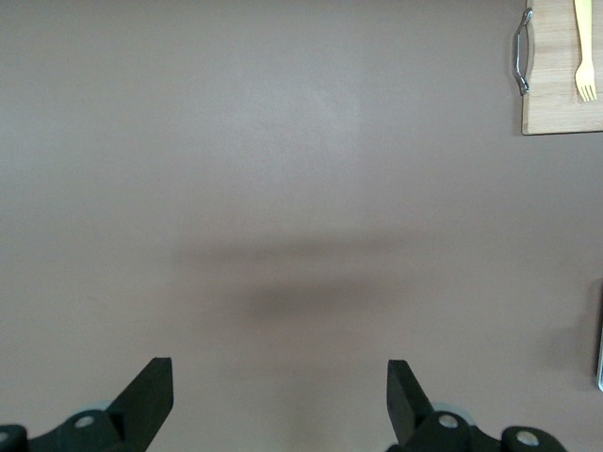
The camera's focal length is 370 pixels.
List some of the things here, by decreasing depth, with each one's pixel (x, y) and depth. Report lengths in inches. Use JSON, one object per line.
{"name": "wooden tray", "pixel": [553, 104], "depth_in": 21.8}
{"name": "dark metallic object", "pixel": [521, 79], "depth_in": 21.7}
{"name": "yellow fork", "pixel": [586, 88], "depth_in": 21.5}

